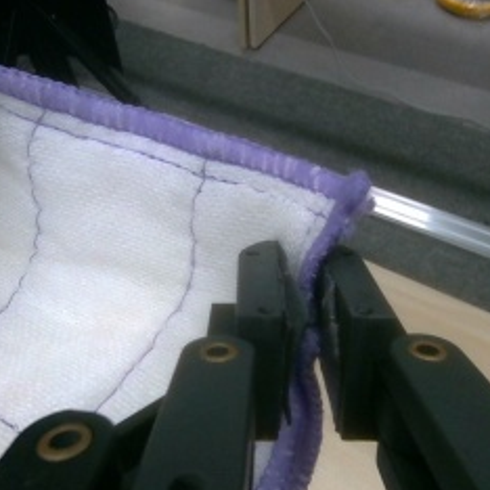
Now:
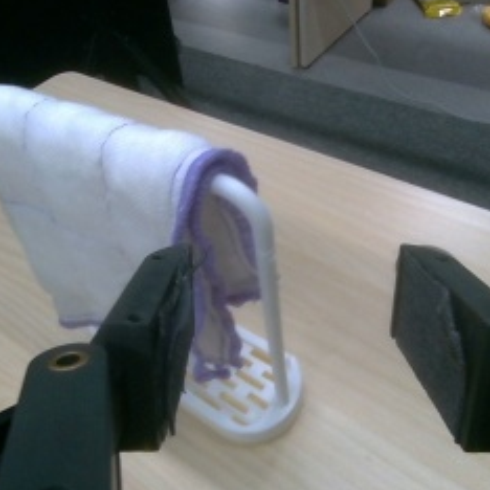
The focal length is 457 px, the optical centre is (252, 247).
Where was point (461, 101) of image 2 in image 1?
[418, 90]
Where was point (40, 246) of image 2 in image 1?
out of view
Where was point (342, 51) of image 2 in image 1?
[293, 30]
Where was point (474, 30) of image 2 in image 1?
[428, 10]
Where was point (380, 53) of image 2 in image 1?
[333, 34]
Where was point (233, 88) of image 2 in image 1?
[177, 71]
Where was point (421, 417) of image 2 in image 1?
out of view
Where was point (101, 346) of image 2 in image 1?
on the gripper
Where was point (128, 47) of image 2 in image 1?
[55, 26]
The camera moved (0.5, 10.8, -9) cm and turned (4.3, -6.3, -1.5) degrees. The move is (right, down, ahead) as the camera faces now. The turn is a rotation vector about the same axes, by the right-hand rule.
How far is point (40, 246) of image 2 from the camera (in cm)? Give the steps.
In image 1: out of view, so can't triangulate
Depth by eye ~ 23.5 cm
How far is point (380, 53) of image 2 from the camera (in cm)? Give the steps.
In image 1: (333, 34)
Lens distortion: small
With the camera's turn undone = (333, 34) rotated by (-4.3, 6.3, 1.5) degrees = (388, 72)
Shift in y = 72 - 53 = 19 px
Pixels from centre = 72 - 247 = -175 px
Depth = (focal length * move down - pixels from centre * move ahead) / shift = (457 * 10.8 - (-175) * (-9)) / 19 = (4935.6 - 1575) / 19 = 3360.6 / 19 = 176.9 cm
